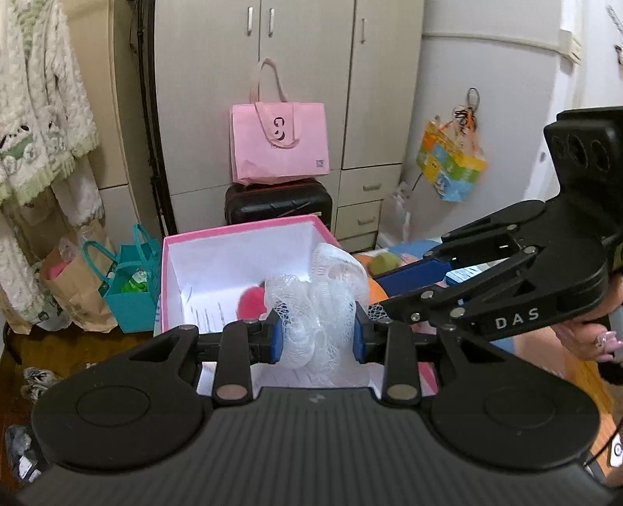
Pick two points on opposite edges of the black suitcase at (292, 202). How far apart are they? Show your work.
Physical size ≈ 36.6 cm
Endpoints: (225, 199), (332, 204)
Apparent size = sqrt((332 - 225)^2 + (204 - 199)^2) = 107 px
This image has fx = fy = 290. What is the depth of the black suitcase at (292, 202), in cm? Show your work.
Distance from the camera = focal length * physical size / apparent size = 290 * 36.6 / 107 = 99.2 cm
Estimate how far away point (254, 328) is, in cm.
10.5
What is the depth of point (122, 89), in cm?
79.9
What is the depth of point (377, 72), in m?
1.02
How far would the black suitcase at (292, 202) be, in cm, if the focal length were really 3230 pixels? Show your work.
Distance from the camera = focal length * physical size / apparent size = 3230 * 36.6 / 107 = 1104.8 cm
